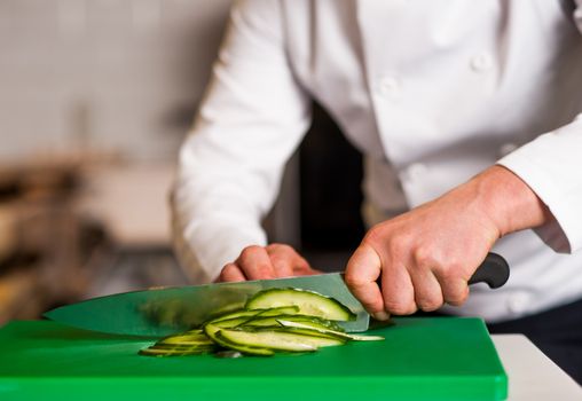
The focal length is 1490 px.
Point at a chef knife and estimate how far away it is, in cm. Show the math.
Location: (217, 301)
Edges: (45, 315), (505, 274)
Size in the image = √((505 − 45)² + (315 − 274)²) = 462 px
Physical size ≈ 36.0 cm
Distance from the camera = focal length × physical size / size in the image = 1490 × 36.0 / 462 = 116.1 cm
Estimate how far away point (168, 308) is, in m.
1.168
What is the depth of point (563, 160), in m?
1.115
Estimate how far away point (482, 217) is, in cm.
108.2
